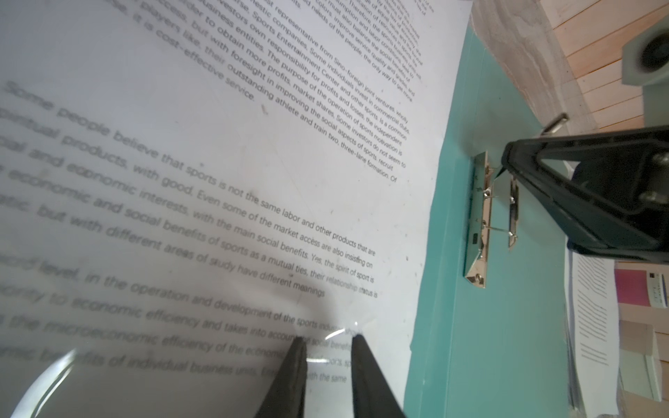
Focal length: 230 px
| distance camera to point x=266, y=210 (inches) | 3.7 |
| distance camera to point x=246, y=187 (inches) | 3.6 |
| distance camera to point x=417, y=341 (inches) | 5.3 |
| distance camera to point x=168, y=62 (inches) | 3.2 |
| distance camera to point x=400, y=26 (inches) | 6.1 |
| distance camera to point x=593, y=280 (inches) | 14.5 |
